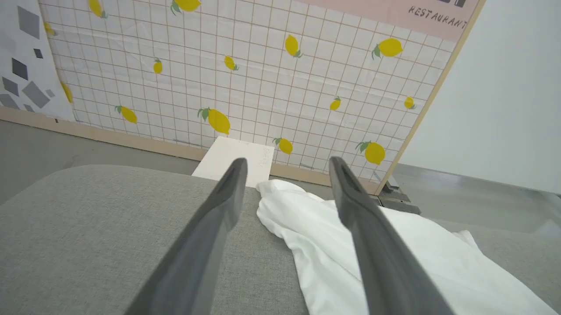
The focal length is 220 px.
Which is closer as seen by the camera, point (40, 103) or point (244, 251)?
point (244, 251)

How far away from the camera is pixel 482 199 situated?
1046 millimetres

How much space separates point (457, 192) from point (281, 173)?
92.1 centimetres

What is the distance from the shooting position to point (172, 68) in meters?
0.698

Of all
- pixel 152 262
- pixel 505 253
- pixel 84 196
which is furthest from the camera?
pixel 505 253

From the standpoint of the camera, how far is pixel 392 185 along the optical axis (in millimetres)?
890

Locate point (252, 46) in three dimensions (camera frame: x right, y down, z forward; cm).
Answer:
(-7.9, -31.1, 64.6)

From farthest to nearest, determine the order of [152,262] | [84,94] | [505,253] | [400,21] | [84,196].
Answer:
[84,94] → [400,21] → [505,253] → [84,196] → [152,262]

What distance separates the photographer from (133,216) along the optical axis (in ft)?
0.799

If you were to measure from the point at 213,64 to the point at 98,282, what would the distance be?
63.7cm

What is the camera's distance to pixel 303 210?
281 millimetres

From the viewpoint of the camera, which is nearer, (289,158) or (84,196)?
(84,196)

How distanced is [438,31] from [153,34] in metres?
0.835

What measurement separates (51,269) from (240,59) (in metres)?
0.631

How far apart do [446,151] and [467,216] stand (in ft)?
1.002

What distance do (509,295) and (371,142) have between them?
606mm

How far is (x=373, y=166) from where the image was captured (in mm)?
841

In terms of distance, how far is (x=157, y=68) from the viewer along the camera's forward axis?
69.9 centimetres

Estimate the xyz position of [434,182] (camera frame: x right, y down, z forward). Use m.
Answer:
(0.801, 0.169, 1.092)

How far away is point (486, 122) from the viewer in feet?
3.007

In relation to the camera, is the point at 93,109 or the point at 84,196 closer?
the point at 84,196

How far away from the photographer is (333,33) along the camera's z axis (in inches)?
24.18

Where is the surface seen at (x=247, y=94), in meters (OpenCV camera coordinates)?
(-0.105, -0.187, 0.726)
